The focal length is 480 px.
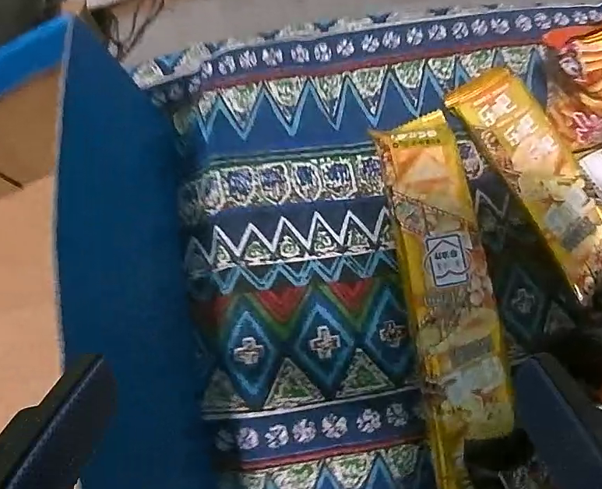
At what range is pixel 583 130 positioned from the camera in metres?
0.216

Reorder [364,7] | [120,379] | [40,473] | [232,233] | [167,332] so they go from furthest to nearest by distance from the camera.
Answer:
[364,7] → [232,233] → [167,332] → [120,379] → [40,473]

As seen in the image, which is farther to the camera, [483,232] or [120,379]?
[483,232]

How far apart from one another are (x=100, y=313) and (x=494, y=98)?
0.212 m

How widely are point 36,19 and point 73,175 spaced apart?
702 mm

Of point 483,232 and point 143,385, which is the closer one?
point 143,385

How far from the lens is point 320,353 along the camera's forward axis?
0.224m

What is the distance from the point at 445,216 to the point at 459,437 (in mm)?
100

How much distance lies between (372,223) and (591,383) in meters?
0.134

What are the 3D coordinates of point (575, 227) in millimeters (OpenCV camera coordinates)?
(134, -7, 208)

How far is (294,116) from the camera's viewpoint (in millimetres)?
260

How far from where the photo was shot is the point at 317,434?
0.212 meters

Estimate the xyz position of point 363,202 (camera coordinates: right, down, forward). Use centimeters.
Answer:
(3.2, -2.1, 24.7)

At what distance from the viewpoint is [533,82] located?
25.1 centimetres

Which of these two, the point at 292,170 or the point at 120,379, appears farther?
the point at 292,170

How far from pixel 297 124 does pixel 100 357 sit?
0.189 m

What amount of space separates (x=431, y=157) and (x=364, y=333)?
91 mm

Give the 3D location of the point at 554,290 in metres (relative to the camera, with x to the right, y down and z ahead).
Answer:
(0.134, 0.026, 0.229)

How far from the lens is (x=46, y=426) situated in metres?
0.078

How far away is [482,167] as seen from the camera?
0.820 ft

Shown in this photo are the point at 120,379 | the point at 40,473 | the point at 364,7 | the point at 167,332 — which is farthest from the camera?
the point at 364,7

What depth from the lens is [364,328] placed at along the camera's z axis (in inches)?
9.03

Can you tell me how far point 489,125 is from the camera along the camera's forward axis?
227 millimetres
